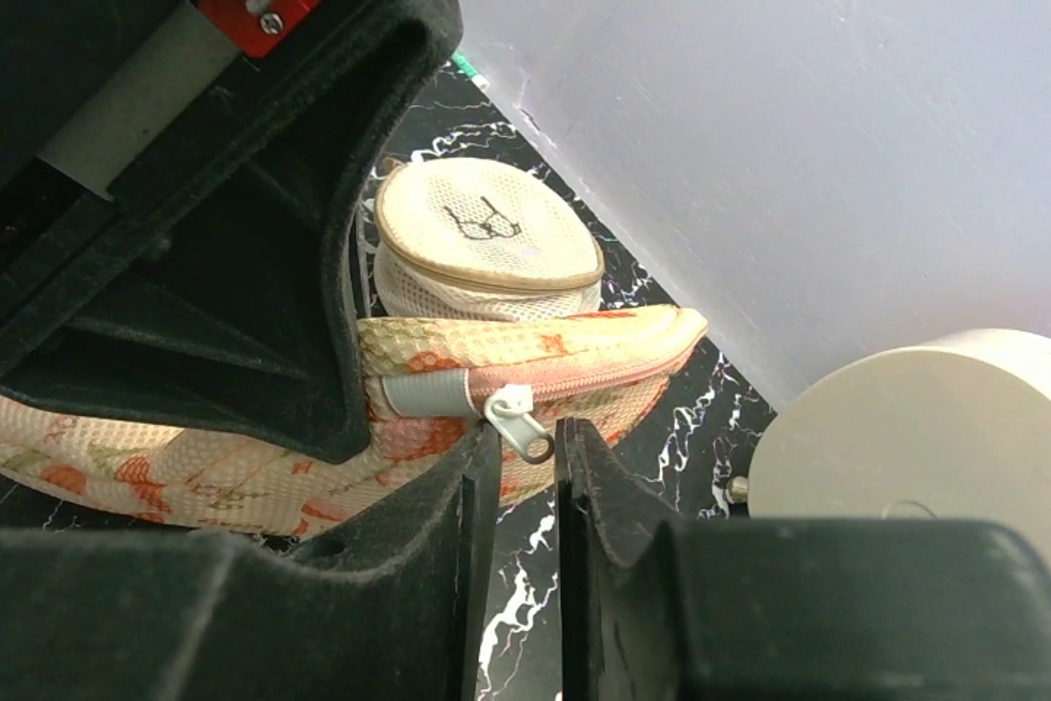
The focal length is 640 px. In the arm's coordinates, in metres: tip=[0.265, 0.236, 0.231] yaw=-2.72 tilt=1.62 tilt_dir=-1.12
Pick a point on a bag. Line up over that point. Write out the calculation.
Bag: at (489, 254)
Going straight down, the gripper lands at: (526, 430)
Error right in the image ≈ 0.041 m (measured parallel to the ground, though from here the point appears left of the landing spot)
Error up in the image ≈ 0.229 m
Image right, in the arm's axes = (cos(yaw), sin(yaw)) = (cos(-2.72), sin(-2.72)) = (-0.912, -0.409)
Image up, in the arm's axes = (-sin(yaw), cos(yaw)) = (0.409, -0.912)
Move = error right * image right + error up * image up = 0.041 * (-0.912, -0.409) + 0.229 * (0.409, -0.912) = (0.056, -0.226) m
Target = tip + move = (0.265, 0.236) + (0.056, -0.226) = (0.321, 0.010) m
Length of the move = sqrt(0.056^2 + (-0.226)^2) = 0.233 m
Lined up before the move (within 0.02 m)? 0.233 >= 0.02, so no
